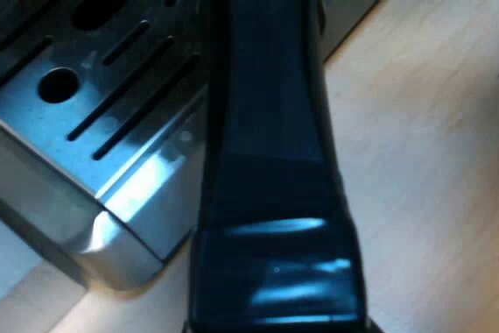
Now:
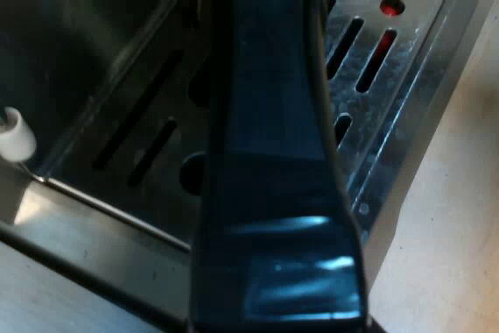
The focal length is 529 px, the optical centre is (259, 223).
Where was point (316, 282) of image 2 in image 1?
moved
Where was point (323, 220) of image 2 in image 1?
moved
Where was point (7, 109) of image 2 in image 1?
out of view
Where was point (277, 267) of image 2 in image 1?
moved
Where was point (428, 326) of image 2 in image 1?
hidden
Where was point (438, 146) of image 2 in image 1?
hidden
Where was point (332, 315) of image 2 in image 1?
moved
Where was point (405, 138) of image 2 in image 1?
hidden
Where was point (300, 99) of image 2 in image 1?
moved
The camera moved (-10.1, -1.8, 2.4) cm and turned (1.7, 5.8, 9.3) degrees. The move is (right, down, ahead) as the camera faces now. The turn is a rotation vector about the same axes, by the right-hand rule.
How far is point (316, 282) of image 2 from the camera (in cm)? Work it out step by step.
Match in image 1: it moved, so can't triangulate
Depth ~ 7.4 cm
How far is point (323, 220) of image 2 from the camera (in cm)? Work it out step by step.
Match in image 1: it moved, so can't triangulate
Depth ~ 7.7 cm
